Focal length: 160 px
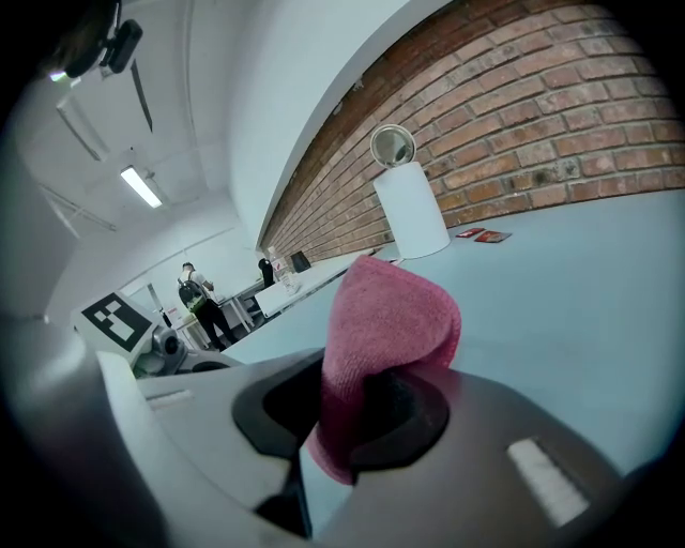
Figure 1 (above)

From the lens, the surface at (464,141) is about 13.3 inches away.
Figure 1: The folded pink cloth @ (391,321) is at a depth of 3.2 inches.
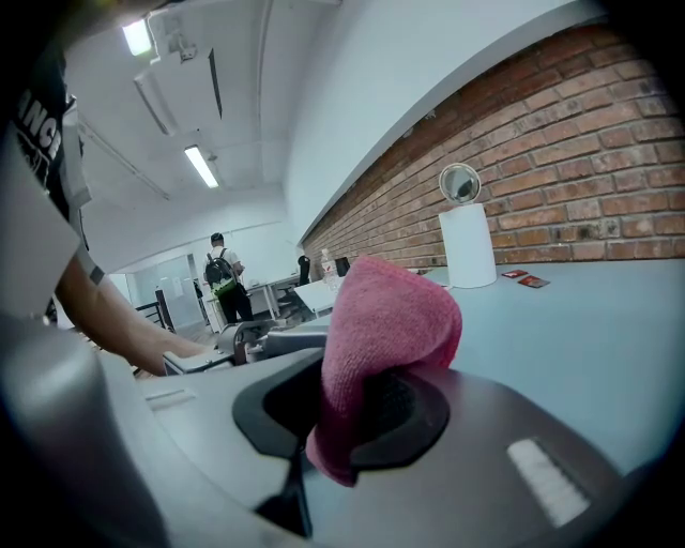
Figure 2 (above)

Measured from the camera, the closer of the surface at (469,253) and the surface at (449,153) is the surface at (469,253).
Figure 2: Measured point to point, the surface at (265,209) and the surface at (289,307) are 95.8 inches apart.
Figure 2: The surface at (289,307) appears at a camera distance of 137.0 inches.
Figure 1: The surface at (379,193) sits 15.2 inches from the camera.
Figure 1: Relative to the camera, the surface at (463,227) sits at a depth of 17.2 inches.
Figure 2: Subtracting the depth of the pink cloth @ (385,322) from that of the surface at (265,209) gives 137.8 inches.
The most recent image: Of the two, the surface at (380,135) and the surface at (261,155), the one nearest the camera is the surface at (380,135).
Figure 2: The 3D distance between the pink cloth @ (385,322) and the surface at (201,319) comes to 186.1 inches.
